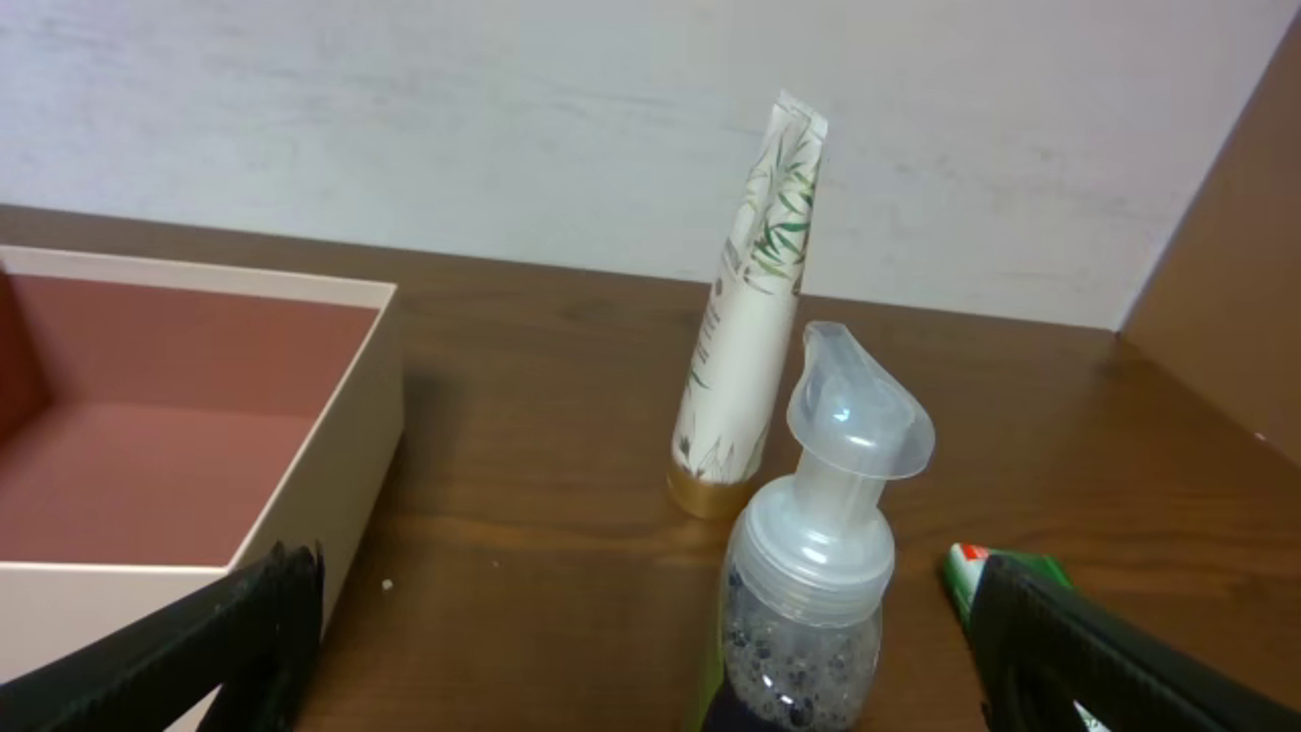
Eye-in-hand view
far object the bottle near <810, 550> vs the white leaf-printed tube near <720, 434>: The white leaf-printed tube
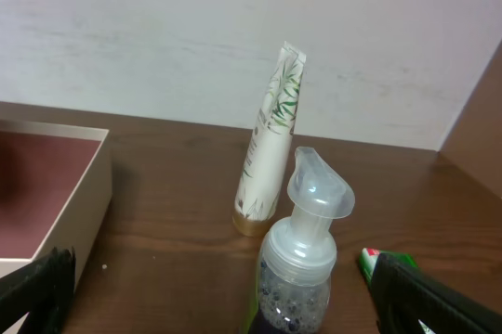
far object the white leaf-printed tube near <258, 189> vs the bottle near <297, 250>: The white leaf-printed tube
